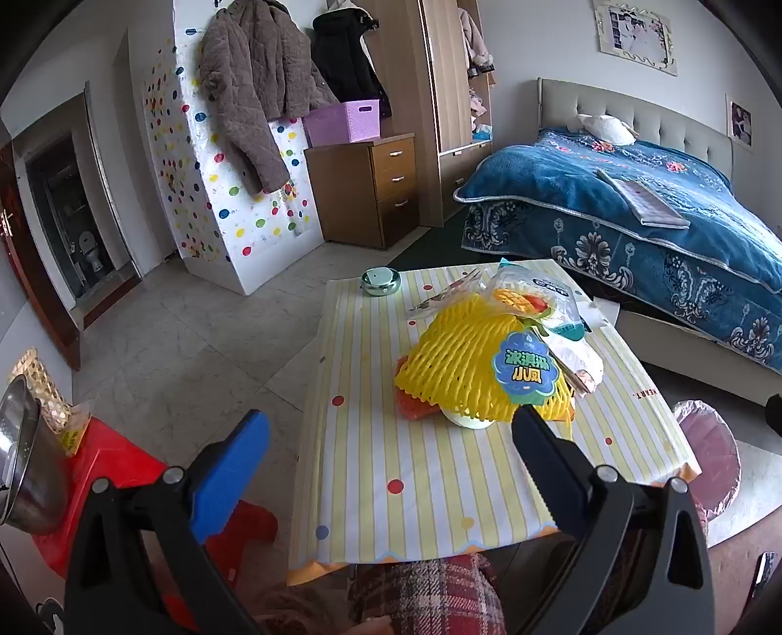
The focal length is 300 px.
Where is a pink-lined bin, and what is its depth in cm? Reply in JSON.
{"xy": [348, 122], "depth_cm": 117.5}
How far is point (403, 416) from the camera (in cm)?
32.1
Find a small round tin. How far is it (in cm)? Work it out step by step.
Position in the image: (381, 281)
Endpoints: (361, 281), (400, 281)
Apparent size = 400 - 361 = 39 px
Actual size ≈ 6.6 cm
Distance from the camera = focal length · actual size / apparent size = 300 · 6.6 / 39 = 50.8 cm
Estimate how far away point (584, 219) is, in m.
0.531
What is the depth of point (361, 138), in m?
1.284
